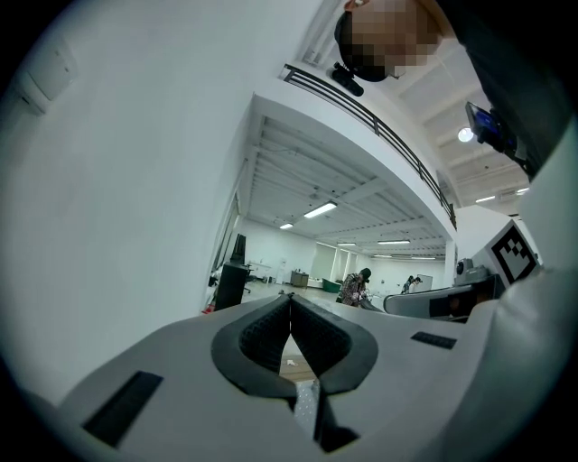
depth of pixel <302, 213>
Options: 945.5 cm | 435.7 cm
435.7 cm
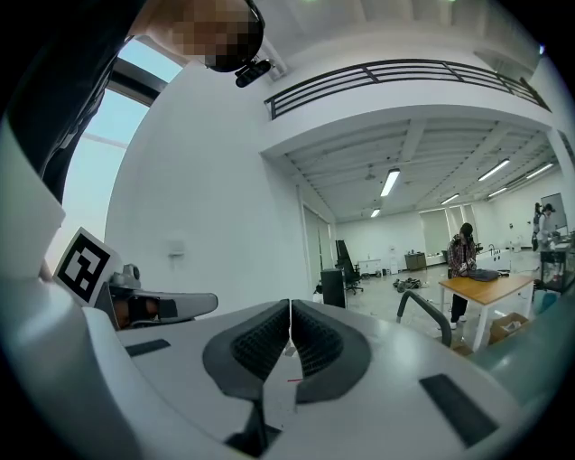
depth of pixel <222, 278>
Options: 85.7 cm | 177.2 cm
85.7 cm
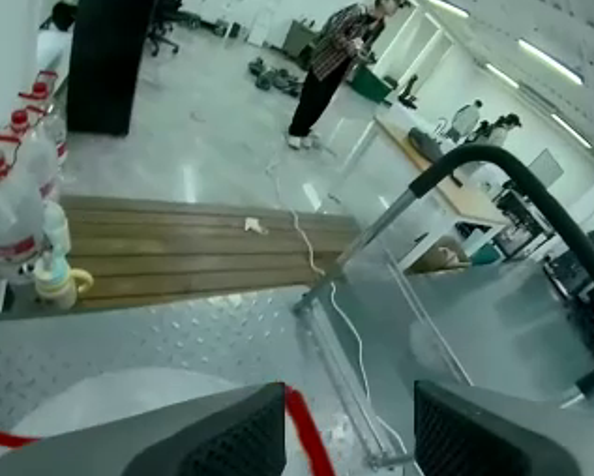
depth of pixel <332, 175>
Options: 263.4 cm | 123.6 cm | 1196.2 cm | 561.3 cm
263.4 cm
